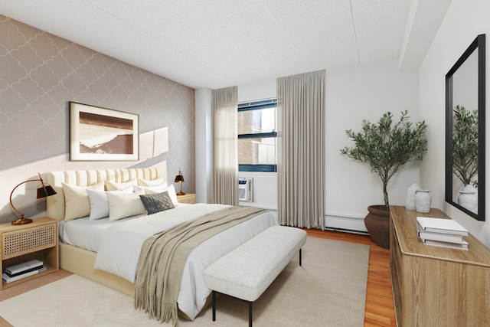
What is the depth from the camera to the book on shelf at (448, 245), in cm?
149.2
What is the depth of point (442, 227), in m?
1.548
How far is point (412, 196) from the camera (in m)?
2.502
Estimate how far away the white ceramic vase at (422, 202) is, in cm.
232.8
